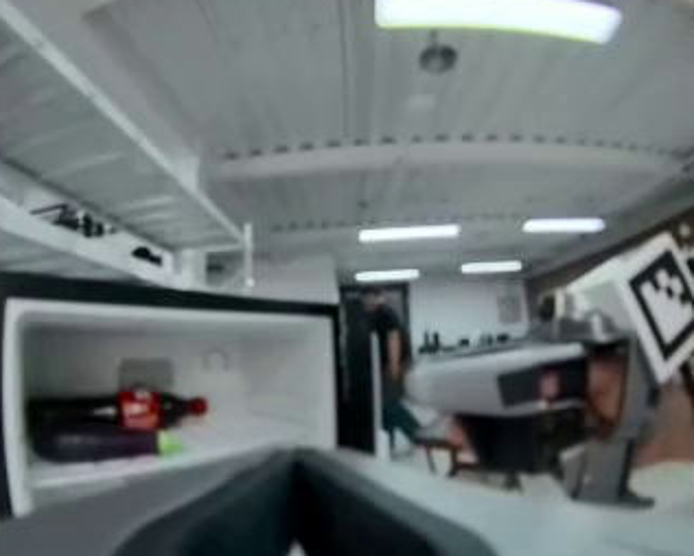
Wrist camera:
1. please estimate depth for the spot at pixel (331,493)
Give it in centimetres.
8.8 centimetres.
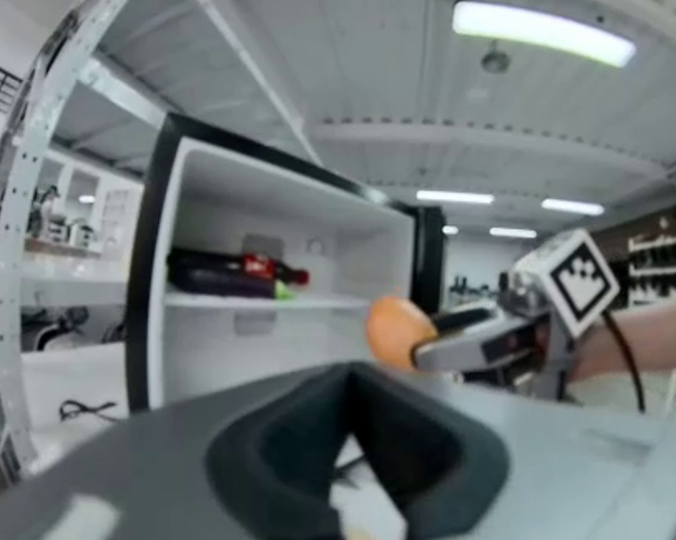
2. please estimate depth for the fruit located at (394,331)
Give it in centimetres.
22.3 centimetres.
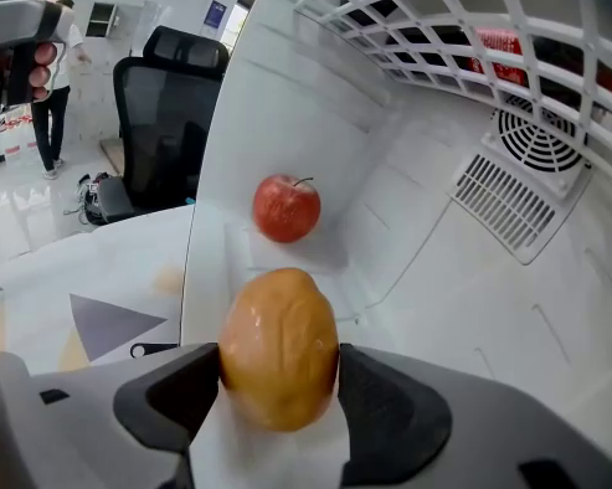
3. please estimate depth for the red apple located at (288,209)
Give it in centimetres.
19.5 centimetres.
